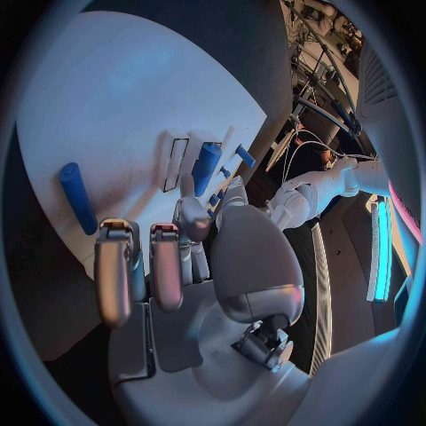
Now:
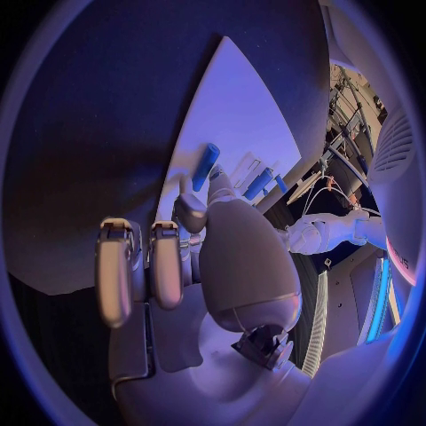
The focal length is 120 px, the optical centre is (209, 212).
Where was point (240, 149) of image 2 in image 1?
[140, 139]
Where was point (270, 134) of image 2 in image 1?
[192, 91]
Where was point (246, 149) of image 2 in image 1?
[153, 133]
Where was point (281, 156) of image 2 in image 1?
[234, 121]
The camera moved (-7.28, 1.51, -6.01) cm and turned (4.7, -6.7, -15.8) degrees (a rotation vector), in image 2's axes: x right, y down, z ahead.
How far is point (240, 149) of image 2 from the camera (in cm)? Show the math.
Same point in image 1: (140, 139)
Lens distortion: too large to triangulate
Estimated depth ≈ 15.0 cm
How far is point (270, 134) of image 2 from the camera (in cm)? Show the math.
Same point in image 1: (192, 91)
Lens distortion: too large to triangulate
Estimated depth ≈ 15.3 cm
